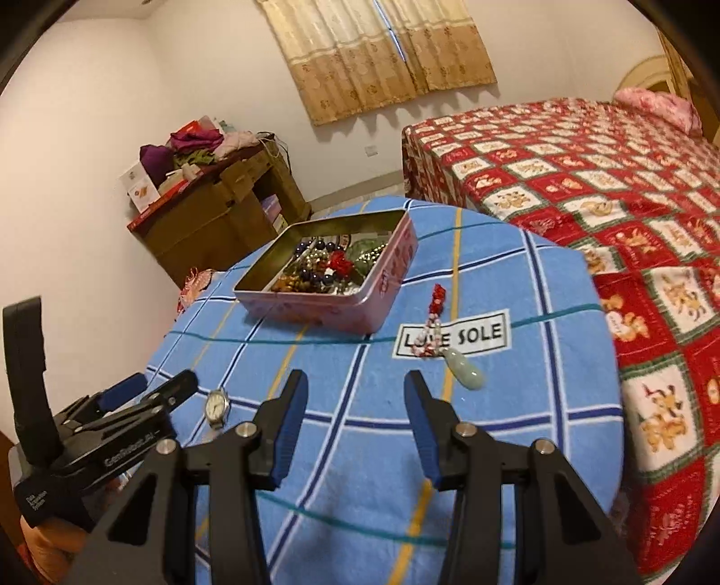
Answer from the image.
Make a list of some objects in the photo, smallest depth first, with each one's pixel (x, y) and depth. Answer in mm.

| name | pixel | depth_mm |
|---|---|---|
| green jade pendant | [468, 375] | 182 |
| red beaded jewelry | [427, 344] | 221 |
| pink metal tin box | [364, 312] | 240 |
| silver wristwatch | [218, 404] | 252 |
| red beaded jewelry | [338, 262] | 322 |
| white box | [139, 186] | 982 |
| purple cloth | [158, 161] | 1025 |
| purple cloth | [184, 141] | 1165 |

